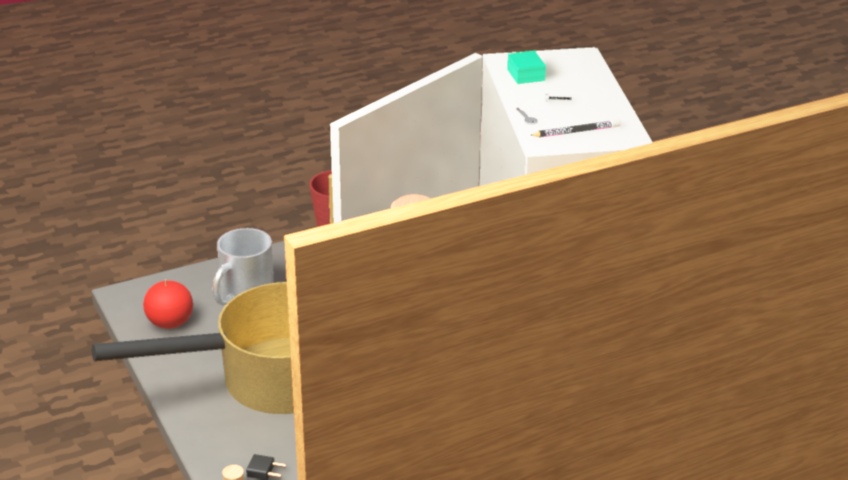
The plug at (262,467) and the mug at (242,263) are 0.36 meters apart.
The range from the camera to the mug at (242,263) is 2.04 meters.
The plug at (262,467) appears at a camera distance of 1.79 meters.
The pencil at (577,128) sits 1.89 meters from the camera.
